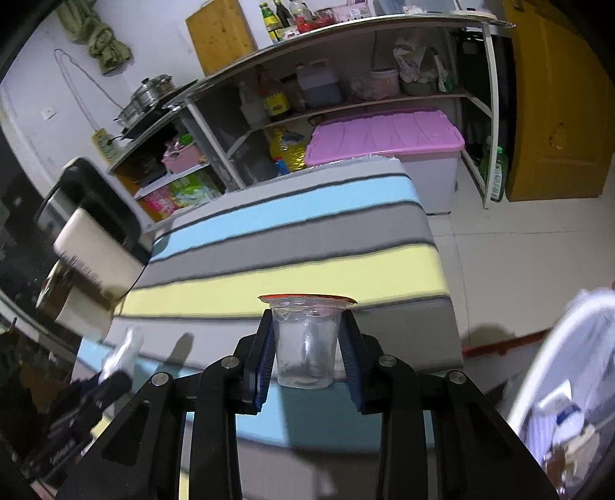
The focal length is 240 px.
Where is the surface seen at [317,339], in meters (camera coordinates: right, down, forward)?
(0.005, 0.034, 0.095)

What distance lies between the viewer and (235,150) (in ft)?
3.101

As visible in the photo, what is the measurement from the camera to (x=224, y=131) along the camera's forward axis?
87.7 centimetres

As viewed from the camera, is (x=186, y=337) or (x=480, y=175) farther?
(x=480, y=175)

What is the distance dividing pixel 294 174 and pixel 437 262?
9.04 inches

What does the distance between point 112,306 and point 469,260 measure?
962 mm

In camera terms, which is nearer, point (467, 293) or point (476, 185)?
point (467, 293)

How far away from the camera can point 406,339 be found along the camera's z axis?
0.144 metres

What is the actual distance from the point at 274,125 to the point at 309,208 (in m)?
1.014

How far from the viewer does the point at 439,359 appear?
0.417 ft

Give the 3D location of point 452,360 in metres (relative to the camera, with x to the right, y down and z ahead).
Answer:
(0.097, 0.067, 0.123)

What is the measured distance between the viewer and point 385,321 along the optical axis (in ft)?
0.519

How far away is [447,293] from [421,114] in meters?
0.910

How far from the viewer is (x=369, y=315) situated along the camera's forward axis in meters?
0.165

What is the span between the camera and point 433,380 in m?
0.068

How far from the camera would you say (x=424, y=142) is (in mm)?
609

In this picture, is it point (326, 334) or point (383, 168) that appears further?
point (383, 168)

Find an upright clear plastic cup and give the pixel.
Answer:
(306, 342)
